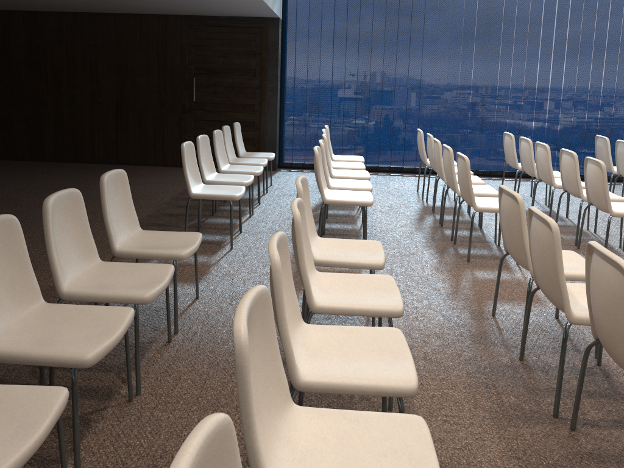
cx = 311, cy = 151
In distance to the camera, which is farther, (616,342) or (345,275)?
(345,275)

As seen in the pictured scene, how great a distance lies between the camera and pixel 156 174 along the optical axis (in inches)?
319

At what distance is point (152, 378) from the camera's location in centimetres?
264

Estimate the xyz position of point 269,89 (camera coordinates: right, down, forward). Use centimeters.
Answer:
(-69, -100, 859)

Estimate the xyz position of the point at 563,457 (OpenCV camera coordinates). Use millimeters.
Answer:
(1022, 1240, 2166)

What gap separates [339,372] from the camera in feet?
6.16

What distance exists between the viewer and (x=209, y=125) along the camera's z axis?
8.75m

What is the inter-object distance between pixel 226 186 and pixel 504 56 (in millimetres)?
5528

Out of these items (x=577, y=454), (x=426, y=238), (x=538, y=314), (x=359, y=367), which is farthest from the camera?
(x=426, y=238)

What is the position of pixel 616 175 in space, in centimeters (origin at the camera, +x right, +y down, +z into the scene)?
(496, 39, 869)

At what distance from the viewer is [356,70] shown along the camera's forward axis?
28.6ft

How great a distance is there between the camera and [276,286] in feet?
5.90

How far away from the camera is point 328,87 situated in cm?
876

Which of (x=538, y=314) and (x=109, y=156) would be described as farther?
(x=109, y=156)

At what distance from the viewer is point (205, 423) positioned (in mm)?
910

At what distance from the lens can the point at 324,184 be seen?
16.3 ft

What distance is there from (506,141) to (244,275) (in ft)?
14.4

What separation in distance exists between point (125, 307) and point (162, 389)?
510mm

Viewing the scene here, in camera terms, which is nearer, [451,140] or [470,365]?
[470,365]

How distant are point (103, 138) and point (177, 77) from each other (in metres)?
1.61

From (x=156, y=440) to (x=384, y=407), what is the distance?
961 millimetres

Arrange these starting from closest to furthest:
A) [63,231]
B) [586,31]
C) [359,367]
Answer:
[359,367]
[63,231]
[586,31]

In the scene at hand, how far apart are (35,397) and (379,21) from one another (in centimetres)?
772
